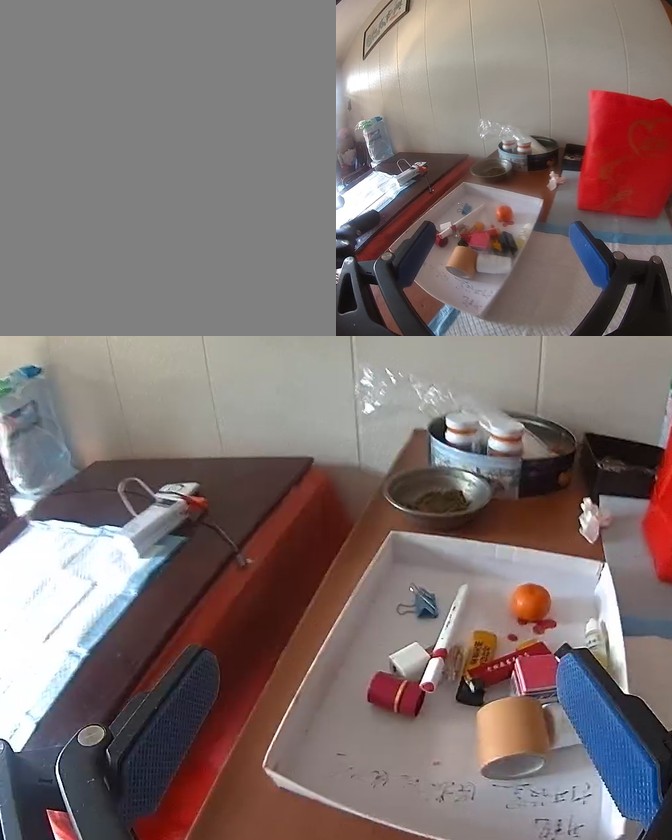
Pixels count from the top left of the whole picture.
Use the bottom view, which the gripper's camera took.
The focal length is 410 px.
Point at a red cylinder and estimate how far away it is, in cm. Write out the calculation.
Position in the image: (396, 693)
Edges: (368, 686), (423, 703)
Size in pixels = √((423 - 368)² + (703 - 686)²) = 58 px
Actual size ≈ 4.4 cm
Distance from the camera = focal length · actual size / size in pixels = 410 · 4.4 / 58 = 31.1 cm
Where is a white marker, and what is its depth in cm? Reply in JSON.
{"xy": [446, 635], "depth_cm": 34.4}
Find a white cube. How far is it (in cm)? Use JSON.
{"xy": [409, 658], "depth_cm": 33.0}
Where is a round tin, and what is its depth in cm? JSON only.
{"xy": [502, 453], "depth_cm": 58.5}
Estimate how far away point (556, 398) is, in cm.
75.1
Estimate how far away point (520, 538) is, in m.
0.520
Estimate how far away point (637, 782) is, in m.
0.060
